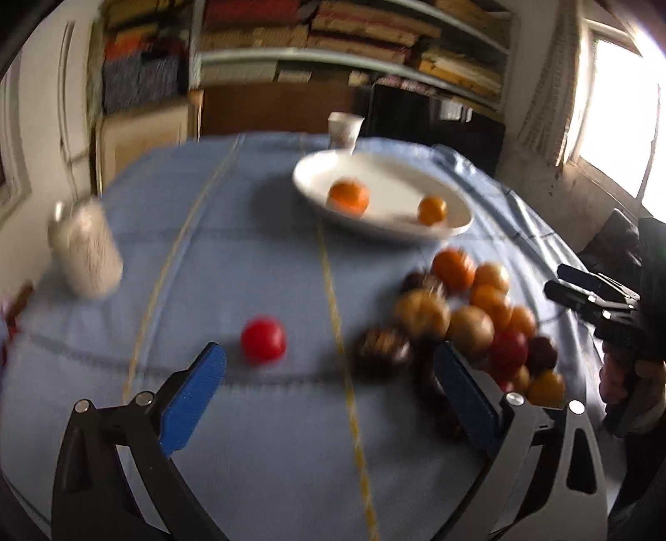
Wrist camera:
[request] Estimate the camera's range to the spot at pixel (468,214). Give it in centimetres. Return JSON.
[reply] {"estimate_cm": 30.7}
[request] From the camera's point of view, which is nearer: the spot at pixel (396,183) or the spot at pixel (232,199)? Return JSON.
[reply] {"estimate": "spot at pixel (232,199)"}
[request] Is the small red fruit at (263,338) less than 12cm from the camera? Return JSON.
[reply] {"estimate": false}
